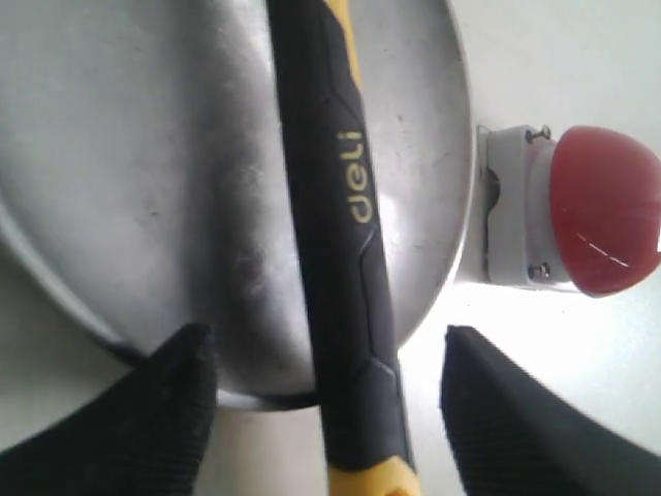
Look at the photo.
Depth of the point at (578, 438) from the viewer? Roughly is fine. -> Approximately 0.07 metres.
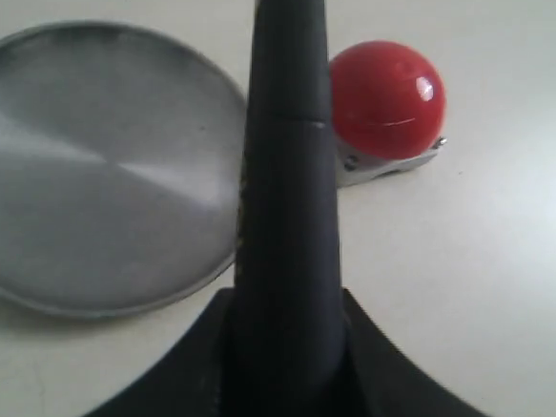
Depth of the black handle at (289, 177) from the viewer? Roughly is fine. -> Approximately 0.10 metres.
